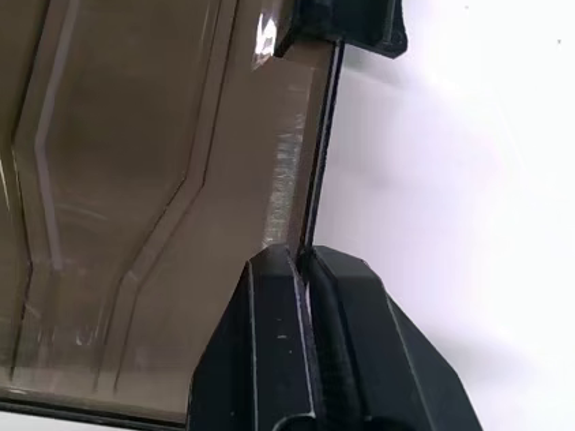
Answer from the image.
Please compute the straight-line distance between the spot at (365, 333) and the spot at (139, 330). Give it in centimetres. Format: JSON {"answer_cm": 5.4}
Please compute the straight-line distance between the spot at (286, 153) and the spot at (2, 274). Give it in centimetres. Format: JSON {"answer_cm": 6.5}
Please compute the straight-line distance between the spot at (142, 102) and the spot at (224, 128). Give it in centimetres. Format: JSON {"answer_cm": 1.9}
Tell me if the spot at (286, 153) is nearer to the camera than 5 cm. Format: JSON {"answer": false}
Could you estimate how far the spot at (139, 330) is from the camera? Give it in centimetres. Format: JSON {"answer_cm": 10.5}
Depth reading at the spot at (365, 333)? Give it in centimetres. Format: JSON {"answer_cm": 6.9}
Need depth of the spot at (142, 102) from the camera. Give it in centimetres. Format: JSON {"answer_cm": 11.5}
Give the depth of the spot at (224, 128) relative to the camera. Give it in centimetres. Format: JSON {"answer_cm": 11.8}
